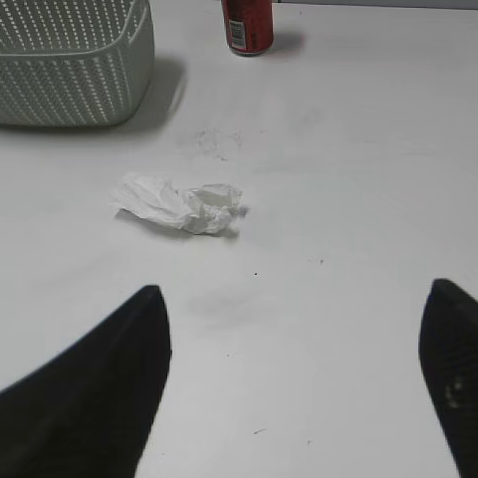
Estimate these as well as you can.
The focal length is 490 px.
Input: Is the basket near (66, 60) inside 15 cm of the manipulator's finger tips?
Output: No.
